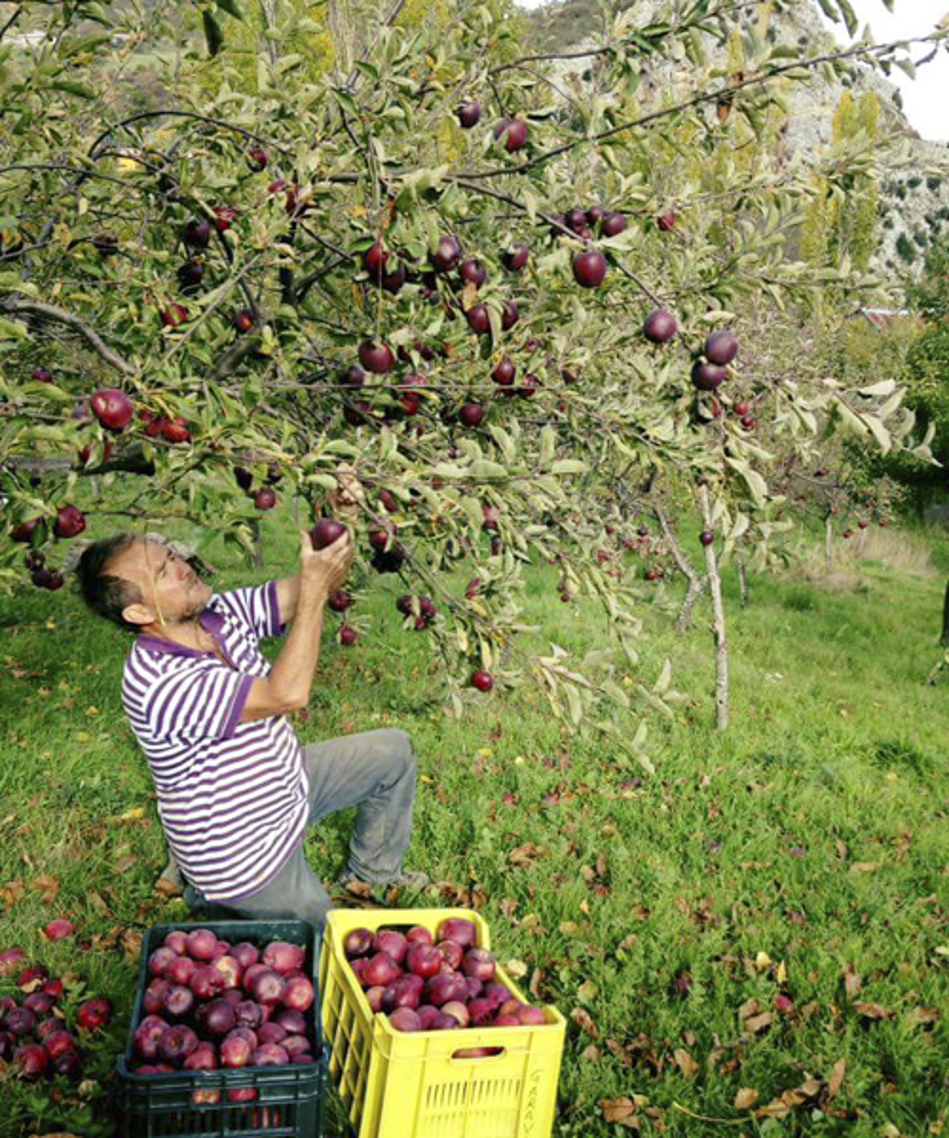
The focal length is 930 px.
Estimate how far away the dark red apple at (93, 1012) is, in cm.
280.9
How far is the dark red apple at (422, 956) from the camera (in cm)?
265.2
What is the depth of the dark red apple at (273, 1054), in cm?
228.5
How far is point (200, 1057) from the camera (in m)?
2.246
